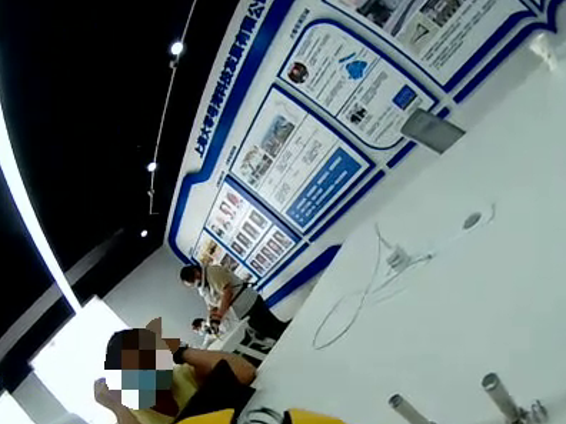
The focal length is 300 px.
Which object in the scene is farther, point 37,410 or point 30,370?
point 30,370

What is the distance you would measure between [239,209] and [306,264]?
1.018 meters

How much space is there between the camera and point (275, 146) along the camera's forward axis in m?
2.766

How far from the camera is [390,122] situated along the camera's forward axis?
208.1cm

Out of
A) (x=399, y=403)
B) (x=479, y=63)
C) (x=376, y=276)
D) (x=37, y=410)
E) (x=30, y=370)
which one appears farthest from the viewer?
(x=30, y=370)

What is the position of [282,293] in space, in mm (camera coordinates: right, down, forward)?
(-5, 1117, 4027)

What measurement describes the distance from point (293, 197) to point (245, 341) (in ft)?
4.795

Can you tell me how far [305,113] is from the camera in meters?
2.417

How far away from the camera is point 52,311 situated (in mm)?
3473

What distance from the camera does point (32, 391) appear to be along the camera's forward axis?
2598 mm

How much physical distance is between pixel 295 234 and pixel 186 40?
2.316 metres

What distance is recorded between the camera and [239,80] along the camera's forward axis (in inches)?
99.77

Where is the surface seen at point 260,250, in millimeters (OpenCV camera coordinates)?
(-277, 482, 3736)

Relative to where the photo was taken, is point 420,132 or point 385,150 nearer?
point 420,132

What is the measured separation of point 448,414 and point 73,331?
4.950 metres

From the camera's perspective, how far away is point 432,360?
26.7 centimetres

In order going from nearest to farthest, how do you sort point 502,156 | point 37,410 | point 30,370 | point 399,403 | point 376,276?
1. point 399,403
2. point 502,156
3. point 376,276
4. point 37,410
5. point 30,370

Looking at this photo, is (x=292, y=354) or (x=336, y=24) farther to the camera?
(x=336, y=24)

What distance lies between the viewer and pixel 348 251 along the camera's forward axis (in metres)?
1.089

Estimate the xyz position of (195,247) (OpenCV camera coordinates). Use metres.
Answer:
(-1.376, 0.538, 4.549)

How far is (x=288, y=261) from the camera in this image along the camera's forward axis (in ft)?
11.785

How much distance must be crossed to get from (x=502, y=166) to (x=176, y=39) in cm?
296.7

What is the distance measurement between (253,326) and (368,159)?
1.755 m
